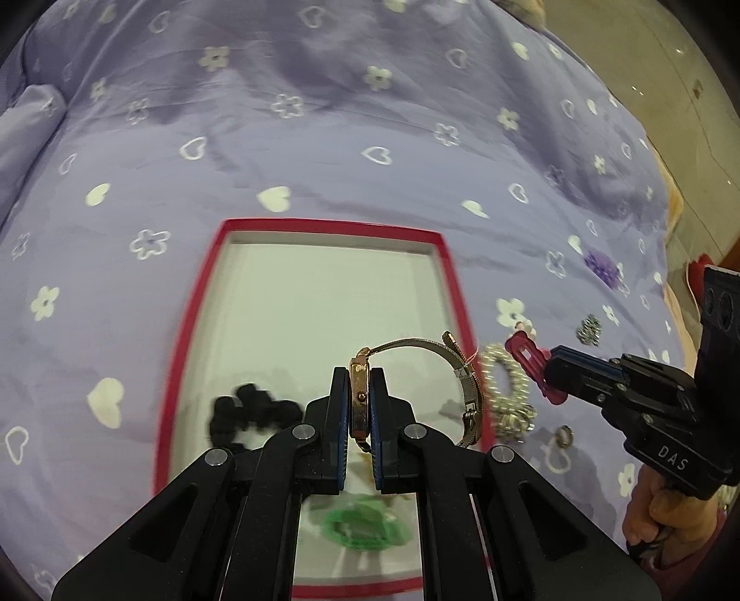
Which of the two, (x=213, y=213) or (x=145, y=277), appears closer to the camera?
(x=145, y=277)

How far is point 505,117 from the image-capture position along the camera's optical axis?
37.4 centimetres

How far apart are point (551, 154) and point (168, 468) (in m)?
0.676

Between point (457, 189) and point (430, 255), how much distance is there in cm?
13.1

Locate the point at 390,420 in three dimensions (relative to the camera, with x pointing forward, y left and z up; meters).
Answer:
(0.084, -0.011, -0.037)

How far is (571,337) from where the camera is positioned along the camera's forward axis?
27.1 cm

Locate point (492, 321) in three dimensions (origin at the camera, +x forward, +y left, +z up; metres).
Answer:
(0.257, -0.132, -0.016)

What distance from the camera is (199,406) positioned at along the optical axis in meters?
0.171

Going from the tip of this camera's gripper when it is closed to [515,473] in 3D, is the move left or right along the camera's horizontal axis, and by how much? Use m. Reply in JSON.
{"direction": "right", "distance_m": 0.041}

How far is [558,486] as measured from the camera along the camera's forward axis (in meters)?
0.164

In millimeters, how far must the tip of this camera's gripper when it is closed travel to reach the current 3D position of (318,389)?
74

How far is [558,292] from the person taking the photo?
0.990ft

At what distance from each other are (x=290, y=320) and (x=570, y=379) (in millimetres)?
201

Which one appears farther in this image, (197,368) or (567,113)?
(567,113)

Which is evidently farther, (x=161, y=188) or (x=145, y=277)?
(x=161, y=188)

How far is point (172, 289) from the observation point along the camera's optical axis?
20.8 centimetres

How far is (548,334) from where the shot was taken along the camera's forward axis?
0.263 m

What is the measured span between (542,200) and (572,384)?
418mm

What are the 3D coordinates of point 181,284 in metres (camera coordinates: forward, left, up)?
(0.213, 0.151, 0.018)

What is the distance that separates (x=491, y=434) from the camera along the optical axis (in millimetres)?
166

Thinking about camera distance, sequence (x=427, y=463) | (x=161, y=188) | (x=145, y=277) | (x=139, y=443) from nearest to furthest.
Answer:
(x=427, y=463) < (x=139, y=443) < (x=145, y=277) < (x=161, y=188)

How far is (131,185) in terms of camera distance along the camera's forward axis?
0.244 m

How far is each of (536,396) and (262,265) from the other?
0.282 metres

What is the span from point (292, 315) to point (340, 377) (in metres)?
0.128

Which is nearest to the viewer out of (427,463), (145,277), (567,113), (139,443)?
(427,463)

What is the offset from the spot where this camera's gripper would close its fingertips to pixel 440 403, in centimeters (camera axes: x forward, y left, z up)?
(6.9, -6.3, -3.9)

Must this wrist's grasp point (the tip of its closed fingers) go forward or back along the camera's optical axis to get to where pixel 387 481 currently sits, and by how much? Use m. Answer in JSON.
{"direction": "back", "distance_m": 0.066}
